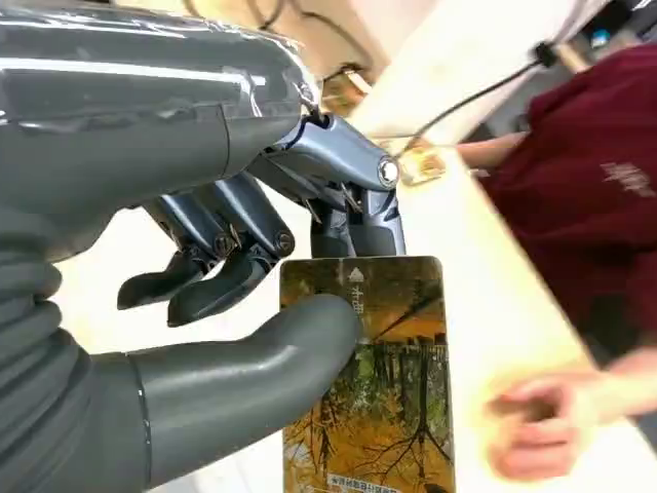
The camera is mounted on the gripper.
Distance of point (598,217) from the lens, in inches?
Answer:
22 inches
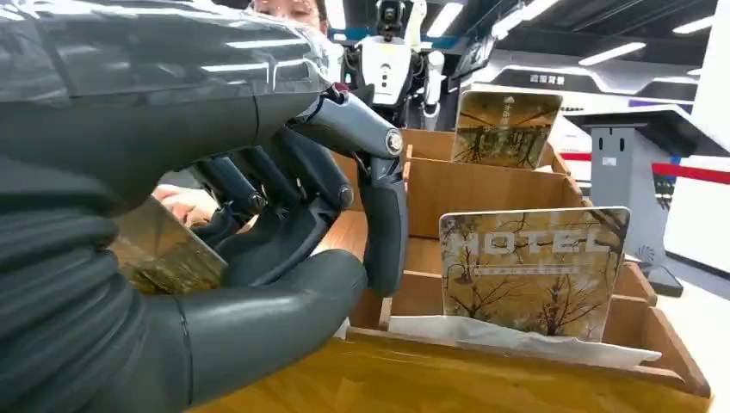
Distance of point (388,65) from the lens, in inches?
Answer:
82 inches
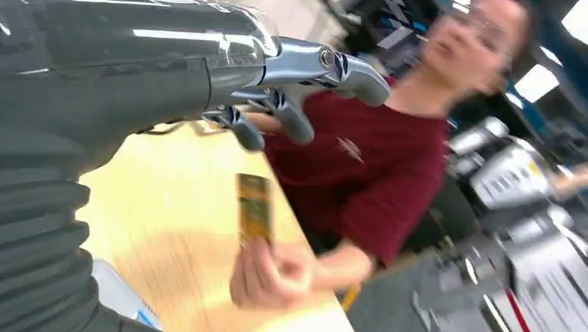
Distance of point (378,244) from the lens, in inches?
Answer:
21 inches
